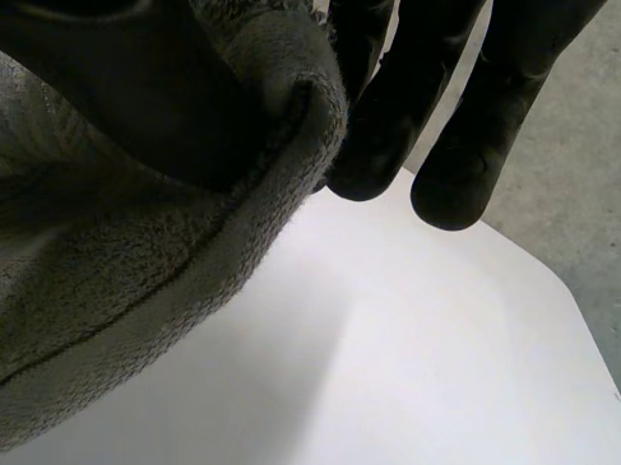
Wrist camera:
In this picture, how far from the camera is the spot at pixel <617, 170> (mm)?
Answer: 586mm.
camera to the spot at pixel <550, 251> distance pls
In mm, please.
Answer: 638mm.
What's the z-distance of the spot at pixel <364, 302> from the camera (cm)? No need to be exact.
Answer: 31cm.
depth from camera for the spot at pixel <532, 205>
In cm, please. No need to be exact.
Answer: 62cm.
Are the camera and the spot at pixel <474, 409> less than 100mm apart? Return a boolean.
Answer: False
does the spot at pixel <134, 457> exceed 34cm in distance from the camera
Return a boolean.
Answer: False
